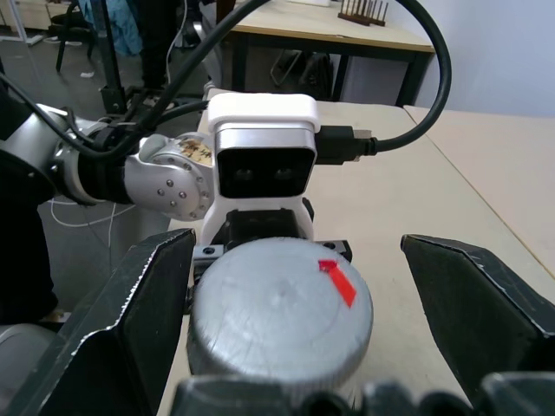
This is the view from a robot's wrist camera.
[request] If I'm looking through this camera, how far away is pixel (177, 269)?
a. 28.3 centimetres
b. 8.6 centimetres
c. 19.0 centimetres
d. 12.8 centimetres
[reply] b
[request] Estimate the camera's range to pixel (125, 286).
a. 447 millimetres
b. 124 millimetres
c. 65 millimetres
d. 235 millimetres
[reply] c
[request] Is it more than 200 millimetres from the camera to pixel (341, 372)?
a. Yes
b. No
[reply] b
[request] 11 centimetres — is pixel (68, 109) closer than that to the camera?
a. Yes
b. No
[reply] b
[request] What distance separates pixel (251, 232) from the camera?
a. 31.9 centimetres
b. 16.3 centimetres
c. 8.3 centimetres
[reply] b
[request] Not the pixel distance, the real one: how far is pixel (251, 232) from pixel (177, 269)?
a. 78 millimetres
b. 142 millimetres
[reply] a
